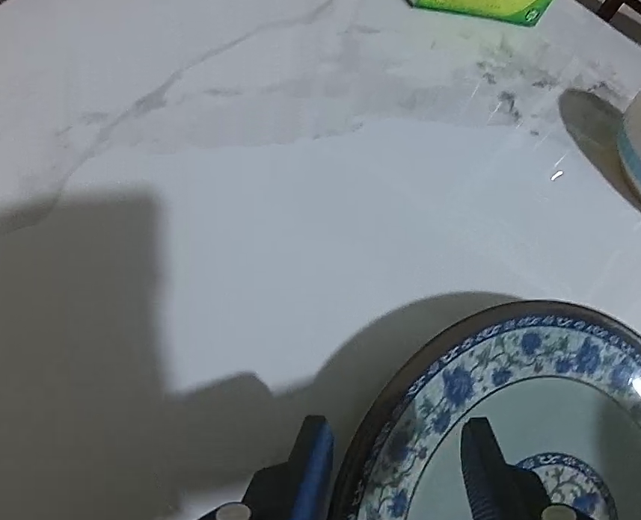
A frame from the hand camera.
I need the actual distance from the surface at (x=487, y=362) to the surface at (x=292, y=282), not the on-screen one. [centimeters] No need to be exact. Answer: 8
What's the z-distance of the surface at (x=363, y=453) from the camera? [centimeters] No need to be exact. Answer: 13
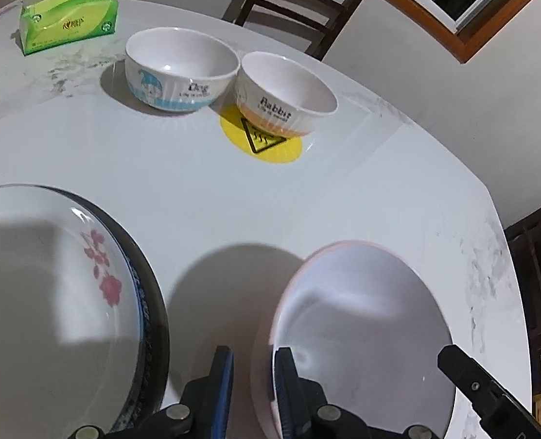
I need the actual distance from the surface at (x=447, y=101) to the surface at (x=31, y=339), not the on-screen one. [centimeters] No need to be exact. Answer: 152
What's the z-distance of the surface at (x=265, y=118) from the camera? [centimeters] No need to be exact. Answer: 29
